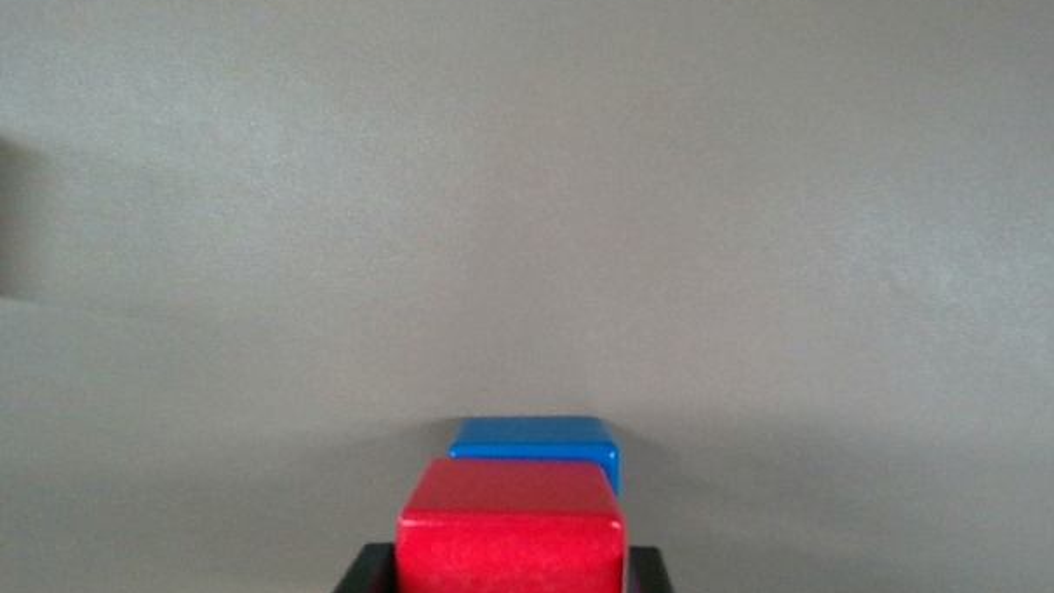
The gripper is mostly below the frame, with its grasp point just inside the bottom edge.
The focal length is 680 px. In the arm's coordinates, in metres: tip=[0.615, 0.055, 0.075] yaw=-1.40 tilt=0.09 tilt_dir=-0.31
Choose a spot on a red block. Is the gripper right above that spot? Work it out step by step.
Red block: at (512, 545)
Spot straight below the gripper: (516, 583)
Gap right in the picture ≈ 0.000 m
Gap up in the picture ≈ 0.016 m
Picture right, in the arm's axes = (cos(yaw), sin(yaw)) = (cos(-1.40), sin(-1.40)) = (0.170, -0.985)
Picture up, in the arm's axes = (-sin(yaw), cos(yaw)) = (0.985, 0.170)
Move = gap right · picture right + gap up · picture up = 0.000 · (0.170, -0.985) + 0.016 · (0.985, 0.170) = (0.016, 0.003) m
Goal = tip + move = (0.615, 0.055) + (0.016, 0.003) = (0.631, 0.058) m
Length of the move = √(0.016² + 0.003²) = 0.016 m
Lined up (within 0.02 m)? 0.016 < 0.02, so yes
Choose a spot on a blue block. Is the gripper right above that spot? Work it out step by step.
Blue block: at (534, 439)
Spot straight below the gripper: (516, 583)
Gap right in the picture ≈ 0.006 m
Gap up in the picture ≈ 0.027 m
Picture right, in the arm's axes = (cos(yaw), sin(yaw)) = (cos(-1.40), sin(-1.40)) = (0.170, -0.985)
Picture up, in the arm's axes = (-sin(yaw), cos(yaw)) = (0.985, 0.170)
Move = gap right · picture right + gap up · picture up = 0.006 · (0.170, -0.985) + 0.027 · (0.985, 0.170) = (0.028, -0.001) m
Goal = tip + move = (0.615, 0.055) + (0.028, -0.001) = (0.643, 0.054) m
Length of the move = √(0.028² + (-0.001)²) = 0.028 m
Lined up (within 0.02 m)? 0.028 ≥ 0.02, so no
